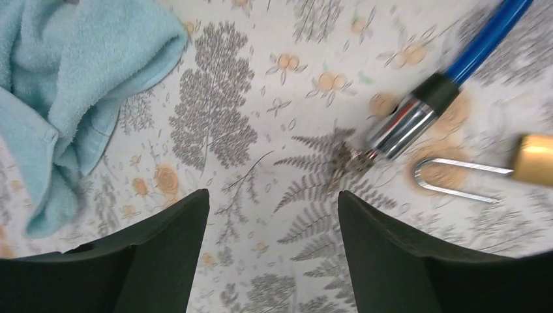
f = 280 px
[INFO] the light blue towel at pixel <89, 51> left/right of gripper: left
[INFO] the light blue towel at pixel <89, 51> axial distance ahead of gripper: 5 in
